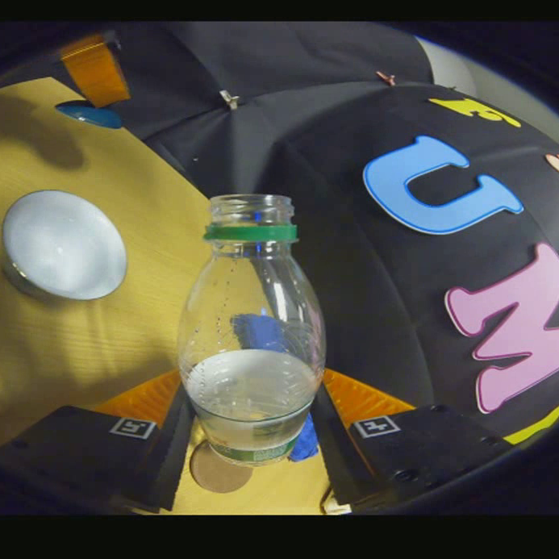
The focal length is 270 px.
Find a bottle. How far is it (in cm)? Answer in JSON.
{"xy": [252, 327], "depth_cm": 9.3}
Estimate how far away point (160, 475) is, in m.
0.057
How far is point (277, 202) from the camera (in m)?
0.091
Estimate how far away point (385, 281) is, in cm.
53.3
